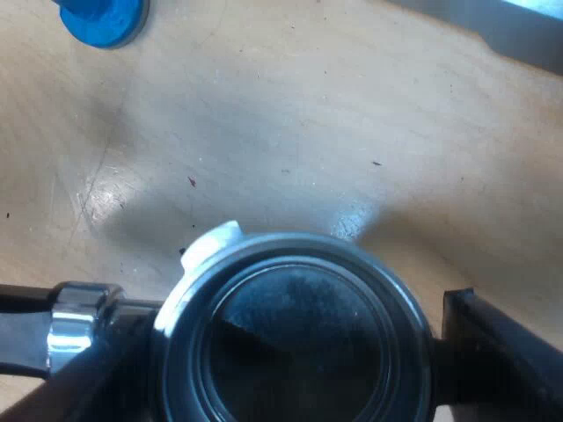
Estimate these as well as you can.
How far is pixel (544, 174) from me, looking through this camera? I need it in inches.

Approximately 9.8 inches.

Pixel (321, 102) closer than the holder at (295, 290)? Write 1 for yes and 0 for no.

0

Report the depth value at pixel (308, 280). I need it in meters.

0.119 meters.

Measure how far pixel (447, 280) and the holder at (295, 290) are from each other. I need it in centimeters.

About 16.2 centimeters.

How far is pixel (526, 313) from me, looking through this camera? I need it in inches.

Pixel (526, 313) sits about 9.9 inches away.

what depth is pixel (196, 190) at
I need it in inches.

Its depth is about 11.6 inches.

